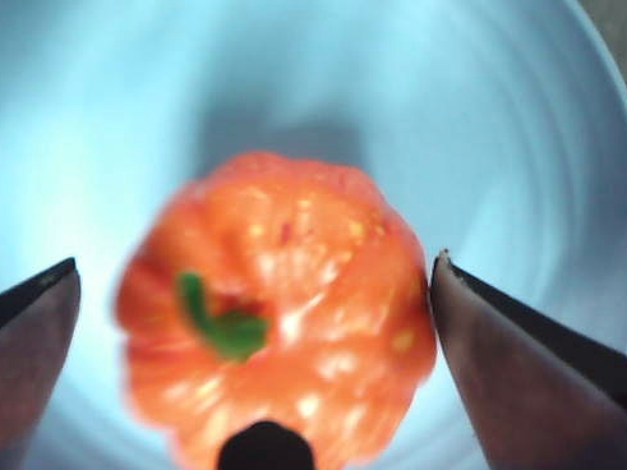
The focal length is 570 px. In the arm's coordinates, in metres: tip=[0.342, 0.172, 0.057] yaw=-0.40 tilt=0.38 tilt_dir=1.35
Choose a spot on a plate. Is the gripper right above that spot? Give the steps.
Plate: pixel (259, 50)
Spot straight below the gripper: (256, 272)
Gap right in the picture ≈ -0.002 m
Gap up in the picture ≈ 0.060 m
Picture right, in the arm's axes = (cos(yaw), sin(yaw)) = (cos(-0.40), sin(-0.40)) = (0.921, -0.389)
Picture up, in the arm's axes = (-sin(yaw), cos(yaw)) = (0.389, 0.921)
Move = gap right * picture right + gap up * picture up = -0.002 * (0.921, -0.389) + 0.060 * (0.389, 0.921) = (0.021, 0.056) m
New position = tip + move = (0.342, 0.172) + (0.021, 0.056) = (0.363, 0.228) m
Length of the move = sqrt(0.021^2 + 0.056^2) = 0.060 m
Lined up (within 0.02 m)? 0.060 >= 0.02, so no
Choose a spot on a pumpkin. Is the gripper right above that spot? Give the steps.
Pumpkin: pixel (279, 317)
Spot straight below the gripper: (256, 272)
Gap right in the picture ≈ 0.005 m
Gap up in the picture ≈ -0.008 m
Picture right, in the arm's axes = (cos(yaw), sin(yaw)) = (cos(-0.40), sin(-0.40)) = (0.921, -0.389)
Picture up, in the arm's axes = (-sin(yaw), cos(yaw)) = (0.389, 0.921)
Move = gap right * picture right + gap up * picture up = 0.005 * (0.921, -0.389) + (-0.008) * (0.389, 0.921) = (0.001, -0.009) m
New position = tip + move = (0.342, 0.172) + (0.001, -0.009) = (0.343, 0.163) m
Length of the move = sqrt(0.001^2 + (-0.009)^2) = 0.009 m
Lined up (within 0.02 m)? 0.009 < 0.02, so yes
